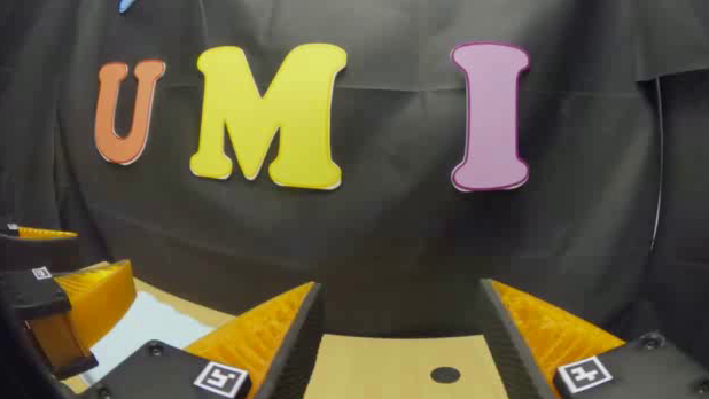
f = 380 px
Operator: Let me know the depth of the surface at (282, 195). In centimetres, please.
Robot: 76.3 centimetres
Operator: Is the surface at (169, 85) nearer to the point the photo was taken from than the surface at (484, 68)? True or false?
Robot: false
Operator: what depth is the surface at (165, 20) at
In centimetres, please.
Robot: 78.0 centimetres
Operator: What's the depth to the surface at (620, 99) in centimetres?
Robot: 67.3 centimetres
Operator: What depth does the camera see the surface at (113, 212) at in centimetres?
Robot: 87.6 centimetres
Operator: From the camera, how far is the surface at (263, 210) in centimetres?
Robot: 77.3 centimetres
